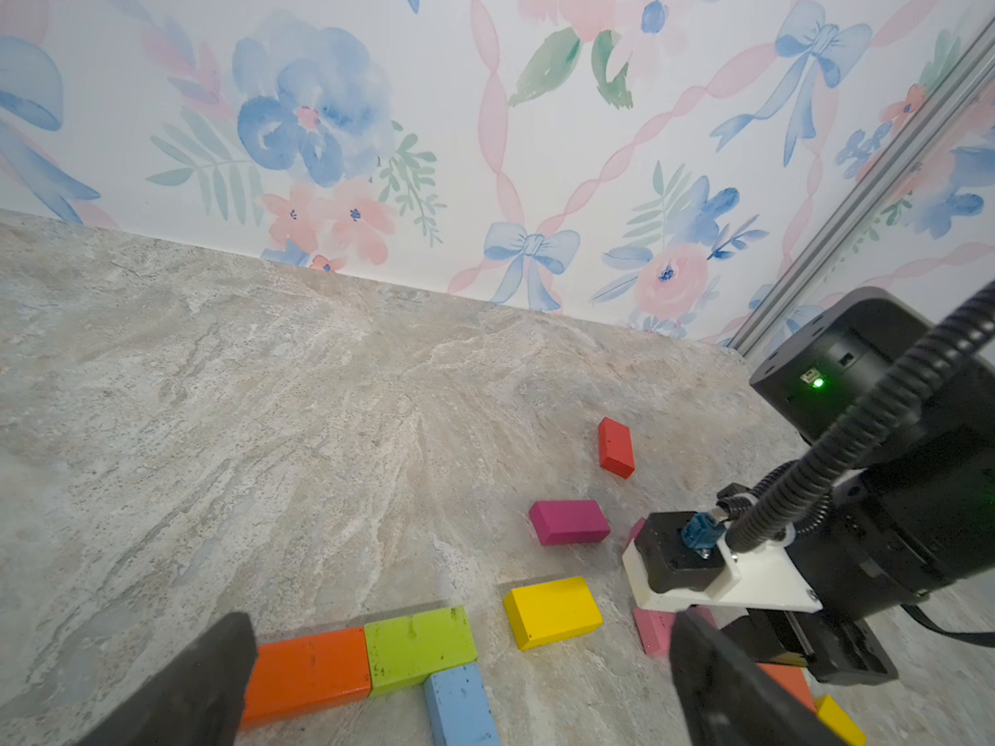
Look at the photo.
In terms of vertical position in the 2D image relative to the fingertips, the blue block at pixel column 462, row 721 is further down.
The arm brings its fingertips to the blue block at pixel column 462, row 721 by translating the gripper 0.0 inches left, 5.8 inches down and 2.2 inches forward.
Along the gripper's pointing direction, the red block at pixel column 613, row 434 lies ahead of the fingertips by 11.7 inches.
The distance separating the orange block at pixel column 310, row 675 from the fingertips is 6.1 inches.
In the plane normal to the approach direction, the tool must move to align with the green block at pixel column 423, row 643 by 0.9 inches left and 5.3 inches down.
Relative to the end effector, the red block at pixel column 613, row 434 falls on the right.
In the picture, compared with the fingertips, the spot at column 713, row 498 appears higher.
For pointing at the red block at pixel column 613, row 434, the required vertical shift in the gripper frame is down.
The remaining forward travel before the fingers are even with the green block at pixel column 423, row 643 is 3.4 inches.
